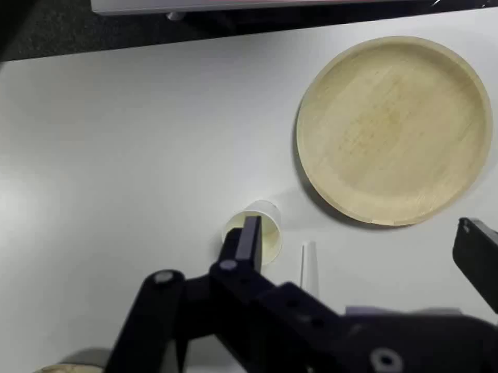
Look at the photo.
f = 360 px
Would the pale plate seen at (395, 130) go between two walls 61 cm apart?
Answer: yep
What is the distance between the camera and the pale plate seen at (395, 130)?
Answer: about 0.487 m
